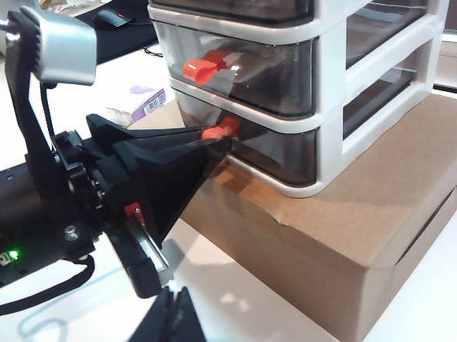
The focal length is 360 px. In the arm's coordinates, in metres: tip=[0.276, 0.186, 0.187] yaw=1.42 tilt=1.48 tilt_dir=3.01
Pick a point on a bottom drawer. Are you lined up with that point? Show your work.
Bottom drawer: pixel (285, 156)
Where the gripper would land if lowered straight down: below the image
Error right in the image ≈ 0.045 m
Error up in the image ≈ 0.116 m
Image right, in the arm's axes = (cos(yaw), sin(yaw)) = (cos(1.42), sin(1.42)) = (0.150, 0.989)
Image up, in the arm's axes = (-sin(yaw), cos(yaw)) = (-0.989, 0.150)
Move = error right × image right + error up × image up = 0.045 × (0.150, 0.989) + 0.116 × (-0.989, 0.150) = (-0.108, 0.062) m
Goal = tip + move = (0.276, 0.186) + (-0.108, 0.062) = (0.168, 0.248) m
Length of the move = √((-0.108)² + 0.062²) = 0.125 m
Lined up (within 0.02 m)? 0.125 ≥ 0.02, so no
